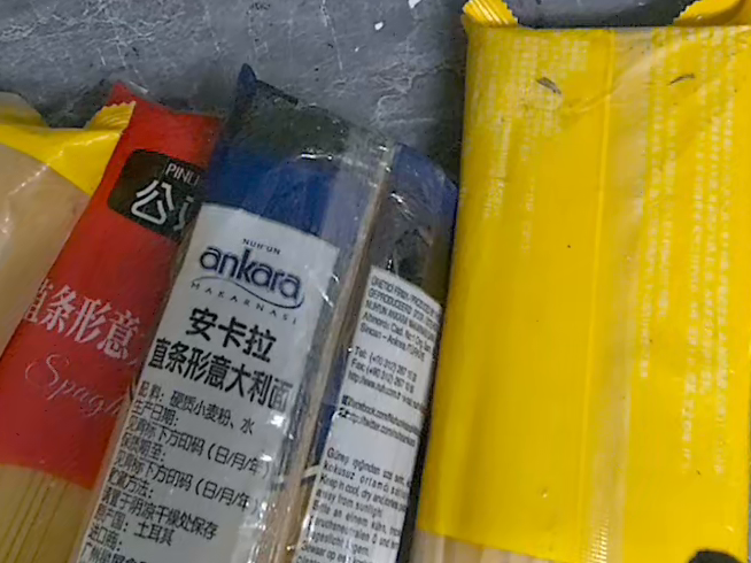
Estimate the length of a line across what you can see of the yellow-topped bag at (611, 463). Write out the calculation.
Actual size ≈ 7.9 cm
Edge pixels: (429, 444), (748, 478)
Size in pixels = √((748 − 429)² + (478 − 444)²) = 321 px
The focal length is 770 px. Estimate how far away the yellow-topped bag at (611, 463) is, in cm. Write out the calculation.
Depth = focal length × actual size / size in pixels = 770 × 7.9 / 321 = 19.0 cm
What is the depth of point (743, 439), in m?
0.197
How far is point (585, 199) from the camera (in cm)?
21.5
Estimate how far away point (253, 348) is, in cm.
18.8
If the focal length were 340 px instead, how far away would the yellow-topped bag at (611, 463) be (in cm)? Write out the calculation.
Depth = focal length × actual size / size in pixels = 340 × 7.9 / 321 = 8.4 cm
